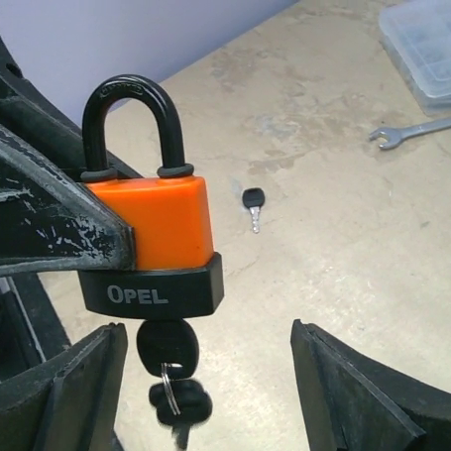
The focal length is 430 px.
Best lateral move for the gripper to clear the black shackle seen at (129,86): right.
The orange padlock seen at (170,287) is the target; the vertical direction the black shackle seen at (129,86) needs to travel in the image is down.
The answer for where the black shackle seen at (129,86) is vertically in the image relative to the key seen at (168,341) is up.
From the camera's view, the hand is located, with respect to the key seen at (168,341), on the right.
